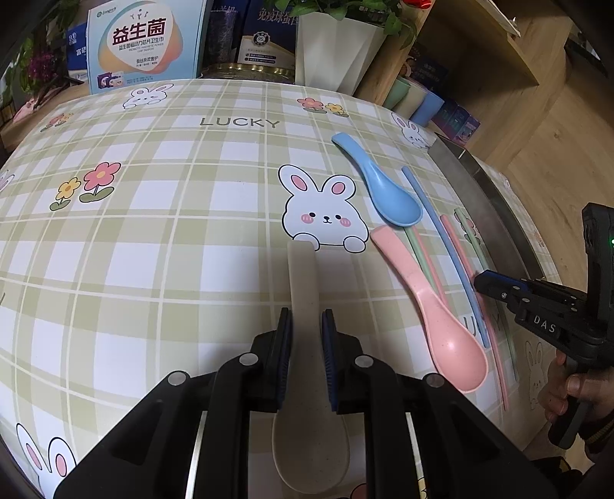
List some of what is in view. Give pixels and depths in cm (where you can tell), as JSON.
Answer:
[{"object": "blue spoon", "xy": [380, 184], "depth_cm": 20.9}, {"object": "beige spoon", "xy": [305, 307], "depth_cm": 12.6}, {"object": "white plant pot", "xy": [334, 50]}, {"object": "pink spoon", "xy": [434, 303], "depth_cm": 14.5}]

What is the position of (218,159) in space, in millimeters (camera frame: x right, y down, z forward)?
(-78, -86, 188)

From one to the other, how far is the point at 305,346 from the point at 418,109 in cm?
61.1

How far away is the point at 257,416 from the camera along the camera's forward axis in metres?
0.10

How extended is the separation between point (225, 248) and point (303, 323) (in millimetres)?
69

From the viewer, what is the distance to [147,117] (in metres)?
0.20

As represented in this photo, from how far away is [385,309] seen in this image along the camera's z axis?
0.502 feet

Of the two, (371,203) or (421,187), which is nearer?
(371,203)

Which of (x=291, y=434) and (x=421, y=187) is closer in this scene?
(x=291, y=434)

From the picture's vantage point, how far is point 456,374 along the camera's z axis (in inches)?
4.89

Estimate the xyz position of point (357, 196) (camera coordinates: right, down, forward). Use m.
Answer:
(0.048, -0.054, 0.209)

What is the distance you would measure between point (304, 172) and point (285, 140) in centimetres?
5.6

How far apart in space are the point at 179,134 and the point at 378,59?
15.57 inches

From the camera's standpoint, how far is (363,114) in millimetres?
337

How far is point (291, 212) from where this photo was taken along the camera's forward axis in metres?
0.18

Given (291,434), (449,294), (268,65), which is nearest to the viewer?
(291,434)

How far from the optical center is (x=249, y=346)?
11.8cm

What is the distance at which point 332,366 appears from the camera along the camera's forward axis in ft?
0.26
